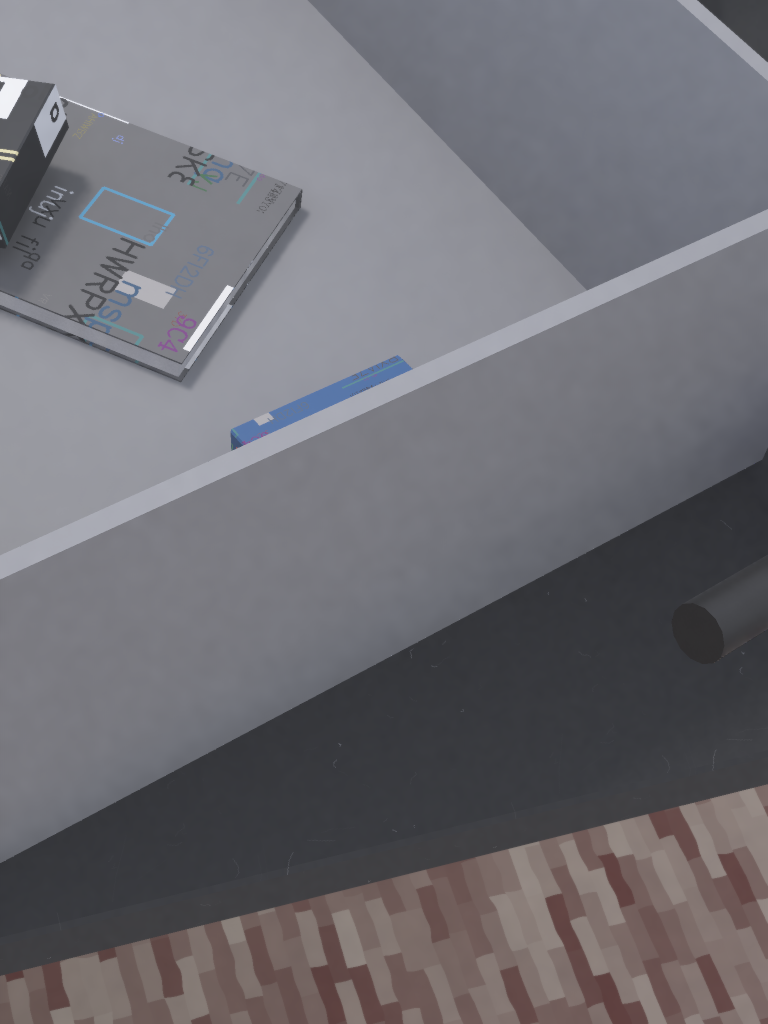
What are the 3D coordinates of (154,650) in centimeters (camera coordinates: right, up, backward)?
(-7.6, -4.6, -59.7)

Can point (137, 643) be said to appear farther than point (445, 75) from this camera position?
No

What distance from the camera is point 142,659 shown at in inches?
23.48

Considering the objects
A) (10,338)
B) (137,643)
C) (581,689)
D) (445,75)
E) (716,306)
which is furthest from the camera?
(445,75)

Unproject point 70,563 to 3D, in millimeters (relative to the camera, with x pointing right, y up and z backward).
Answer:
(-92, -15, -528)

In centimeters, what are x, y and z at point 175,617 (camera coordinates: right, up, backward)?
(-6.8, -3.4, -58.9)

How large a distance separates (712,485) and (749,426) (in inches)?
1.42

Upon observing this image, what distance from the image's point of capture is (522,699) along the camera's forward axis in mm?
709

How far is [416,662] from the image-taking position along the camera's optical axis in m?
0.71

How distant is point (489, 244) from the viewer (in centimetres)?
85.7

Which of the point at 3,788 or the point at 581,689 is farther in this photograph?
the point at 581,689

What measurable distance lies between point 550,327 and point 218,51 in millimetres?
391

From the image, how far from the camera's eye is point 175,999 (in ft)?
5.00

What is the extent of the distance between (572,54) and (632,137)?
47 millimetres

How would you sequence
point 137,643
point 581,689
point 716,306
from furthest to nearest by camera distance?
point 581,689, point 716,306, point 137,643

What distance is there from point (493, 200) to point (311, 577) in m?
0.32

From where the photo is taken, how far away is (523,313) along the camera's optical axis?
2.730ft

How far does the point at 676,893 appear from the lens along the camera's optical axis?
1.64 m

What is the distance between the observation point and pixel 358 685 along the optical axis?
0.70 metres

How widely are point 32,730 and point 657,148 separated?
14.34 inches

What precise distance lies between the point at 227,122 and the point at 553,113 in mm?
172

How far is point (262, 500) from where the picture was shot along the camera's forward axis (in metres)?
0.57
